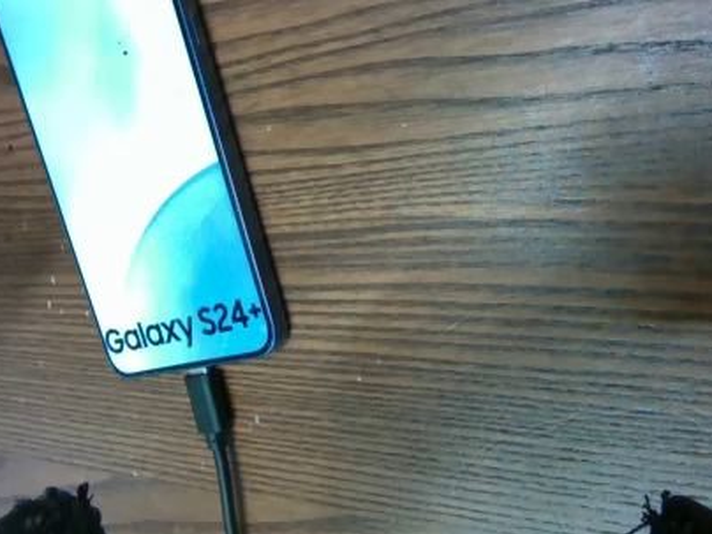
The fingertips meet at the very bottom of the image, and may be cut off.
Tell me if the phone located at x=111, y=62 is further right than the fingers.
no
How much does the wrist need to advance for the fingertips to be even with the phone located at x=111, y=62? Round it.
0.11 meters
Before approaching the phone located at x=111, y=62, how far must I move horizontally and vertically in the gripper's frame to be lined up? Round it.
left 0.08 meters, up 0.07 meters
